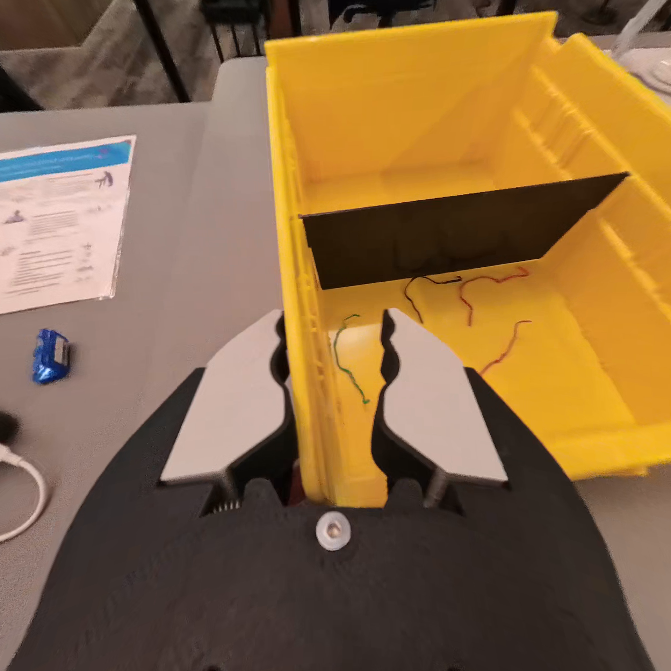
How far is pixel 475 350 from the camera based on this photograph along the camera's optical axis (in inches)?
7.92

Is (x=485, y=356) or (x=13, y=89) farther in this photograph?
(x=13, y=89)

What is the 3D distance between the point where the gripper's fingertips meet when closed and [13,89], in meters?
1.096

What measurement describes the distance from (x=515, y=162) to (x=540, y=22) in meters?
0.085

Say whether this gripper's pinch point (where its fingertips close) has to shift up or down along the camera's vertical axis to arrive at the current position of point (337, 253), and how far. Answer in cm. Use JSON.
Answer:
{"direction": "up", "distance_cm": 4.4}

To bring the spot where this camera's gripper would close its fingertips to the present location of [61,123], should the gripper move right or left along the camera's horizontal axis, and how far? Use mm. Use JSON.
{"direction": "left", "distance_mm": 411}

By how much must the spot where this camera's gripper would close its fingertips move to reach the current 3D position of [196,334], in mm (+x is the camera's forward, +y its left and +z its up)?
(73, 107, -10)

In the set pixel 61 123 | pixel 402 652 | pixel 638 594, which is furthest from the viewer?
pixel 61 123

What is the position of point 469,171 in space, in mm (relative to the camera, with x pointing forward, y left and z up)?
(276, -132, 161)

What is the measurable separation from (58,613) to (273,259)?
23.0 cm

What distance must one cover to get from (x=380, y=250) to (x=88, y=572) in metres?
0.190

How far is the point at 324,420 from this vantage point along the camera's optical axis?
11.6cm

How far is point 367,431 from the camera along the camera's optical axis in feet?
0.594

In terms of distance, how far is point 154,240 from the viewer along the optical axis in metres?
0.317

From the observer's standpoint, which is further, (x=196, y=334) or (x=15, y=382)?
(x=15, y=382)

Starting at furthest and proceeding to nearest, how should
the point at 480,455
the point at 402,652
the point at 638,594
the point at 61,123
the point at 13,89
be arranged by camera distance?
the point at 13,89 → the point at 61,123 → the point at 638,594 → the point at 480,455 → the point at 402,652

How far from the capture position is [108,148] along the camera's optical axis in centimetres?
39.2

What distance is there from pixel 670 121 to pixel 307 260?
7.98 inches

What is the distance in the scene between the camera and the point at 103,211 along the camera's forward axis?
1.111 feet

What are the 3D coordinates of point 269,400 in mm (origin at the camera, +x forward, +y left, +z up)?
(79, 18, -18)

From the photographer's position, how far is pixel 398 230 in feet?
0.586

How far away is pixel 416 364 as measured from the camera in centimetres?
9.2

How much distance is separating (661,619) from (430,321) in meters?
0.190

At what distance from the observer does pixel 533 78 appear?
21.7 centimetres

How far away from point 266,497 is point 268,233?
0.797 ft

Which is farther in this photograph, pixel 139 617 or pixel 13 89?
pixel 13 89

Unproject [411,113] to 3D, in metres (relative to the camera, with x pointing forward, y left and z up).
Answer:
(0.236, -0.064, 0.186)
